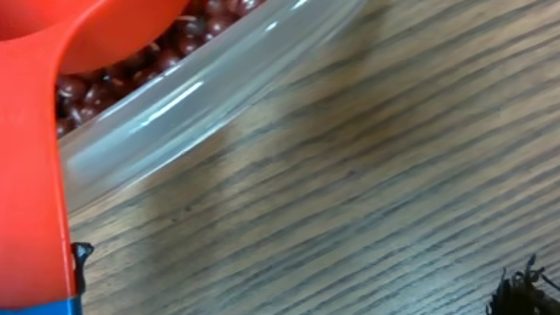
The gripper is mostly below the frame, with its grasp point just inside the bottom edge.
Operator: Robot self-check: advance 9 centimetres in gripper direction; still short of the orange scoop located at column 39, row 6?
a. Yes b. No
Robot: b
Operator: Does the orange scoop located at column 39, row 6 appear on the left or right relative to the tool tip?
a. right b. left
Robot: b
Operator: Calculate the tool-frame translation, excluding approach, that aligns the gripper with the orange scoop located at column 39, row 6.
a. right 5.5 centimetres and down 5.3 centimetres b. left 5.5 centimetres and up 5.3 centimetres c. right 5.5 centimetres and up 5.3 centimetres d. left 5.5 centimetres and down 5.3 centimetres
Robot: b
